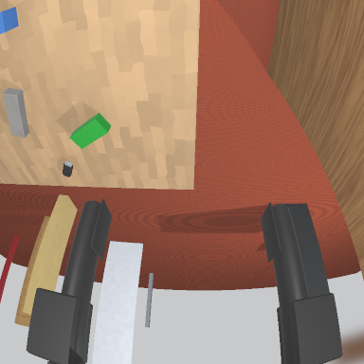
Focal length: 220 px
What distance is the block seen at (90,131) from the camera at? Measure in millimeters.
About 313 millimeters from the camera.
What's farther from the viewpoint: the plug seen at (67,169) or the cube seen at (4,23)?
The plug is further.
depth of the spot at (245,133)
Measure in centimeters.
118.1 centimeters, roughly.
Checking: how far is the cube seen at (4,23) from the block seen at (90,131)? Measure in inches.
Somewhere around 8.4 inches.
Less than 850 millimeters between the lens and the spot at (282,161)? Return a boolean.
false
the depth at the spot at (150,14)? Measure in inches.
7.8 inches or so.
